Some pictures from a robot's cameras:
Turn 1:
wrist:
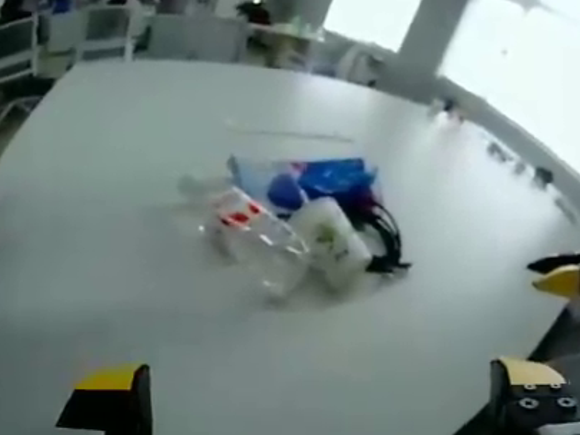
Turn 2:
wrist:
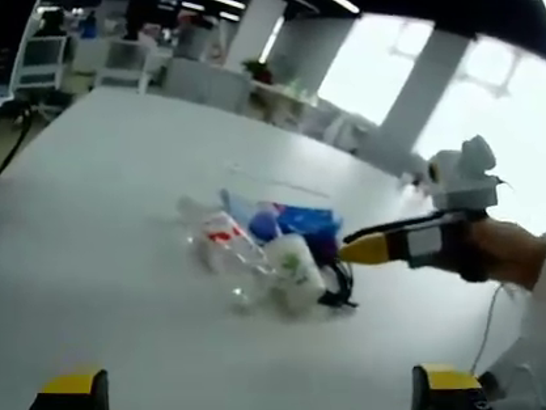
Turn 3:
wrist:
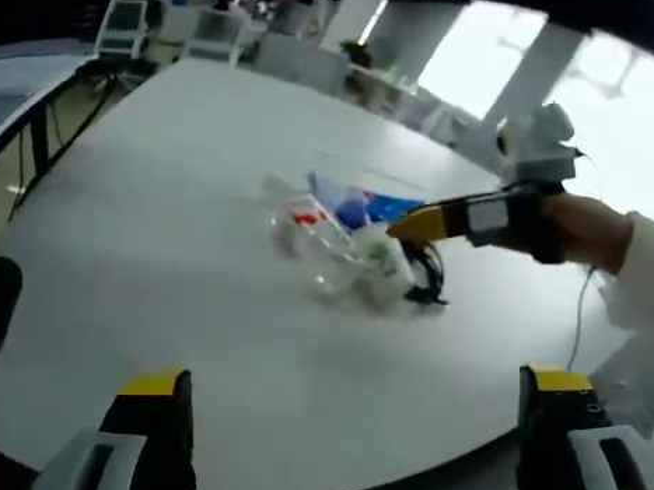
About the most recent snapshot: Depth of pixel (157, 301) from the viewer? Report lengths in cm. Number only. 23.9
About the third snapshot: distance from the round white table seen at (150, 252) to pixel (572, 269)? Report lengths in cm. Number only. 140.4
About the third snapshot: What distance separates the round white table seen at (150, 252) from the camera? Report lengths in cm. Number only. 27.2
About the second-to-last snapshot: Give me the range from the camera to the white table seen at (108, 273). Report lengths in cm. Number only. 26.7
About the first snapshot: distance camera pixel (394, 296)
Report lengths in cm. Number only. 33.7
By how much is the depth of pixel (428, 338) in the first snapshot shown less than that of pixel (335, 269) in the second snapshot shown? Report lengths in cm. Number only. 14.8
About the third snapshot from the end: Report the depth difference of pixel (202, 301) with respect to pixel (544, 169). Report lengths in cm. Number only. -95.3
